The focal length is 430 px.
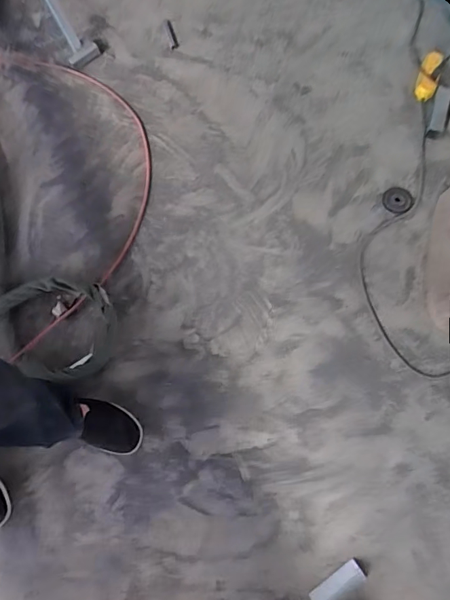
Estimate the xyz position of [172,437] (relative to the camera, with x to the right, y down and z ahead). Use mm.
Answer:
(-130, 343, 1078)

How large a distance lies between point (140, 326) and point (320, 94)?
0.86 m

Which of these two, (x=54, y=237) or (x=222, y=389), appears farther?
(x=54, y=237)

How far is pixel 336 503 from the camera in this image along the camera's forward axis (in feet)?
3.33

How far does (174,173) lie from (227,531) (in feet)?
3.19

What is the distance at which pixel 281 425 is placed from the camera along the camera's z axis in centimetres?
107.5

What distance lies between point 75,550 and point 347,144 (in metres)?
1.28

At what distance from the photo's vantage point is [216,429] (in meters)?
1.08

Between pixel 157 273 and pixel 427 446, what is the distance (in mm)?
813

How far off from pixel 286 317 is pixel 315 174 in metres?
0.43

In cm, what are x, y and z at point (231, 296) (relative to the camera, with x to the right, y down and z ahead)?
(1.8, -0.8, 116.6)

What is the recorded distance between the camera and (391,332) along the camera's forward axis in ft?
3.63

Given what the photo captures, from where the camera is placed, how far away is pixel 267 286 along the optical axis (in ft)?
3.83

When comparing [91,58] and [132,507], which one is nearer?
[132,507]

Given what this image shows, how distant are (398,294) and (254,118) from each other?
669 millimetres

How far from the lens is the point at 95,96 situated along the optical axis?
4.478 feet

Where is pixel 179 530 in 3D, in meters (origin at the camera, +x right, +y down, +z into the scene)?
(-0.108, 0.547, 1.023)

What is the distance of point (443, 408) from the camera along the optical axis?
1.04 metres

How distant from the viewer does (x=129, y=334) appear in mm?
1149

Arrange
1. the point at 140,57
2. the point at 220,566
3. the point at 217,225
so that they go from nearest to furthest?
the point at 220,566
the point at 217,225
the point at 140,57

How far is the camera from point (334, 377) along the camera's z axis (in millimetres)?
1092

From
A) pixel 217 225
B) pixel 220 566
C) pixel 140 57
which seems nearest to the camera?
pixel 220 566

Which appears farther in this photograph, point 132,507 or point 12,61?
point 12,61
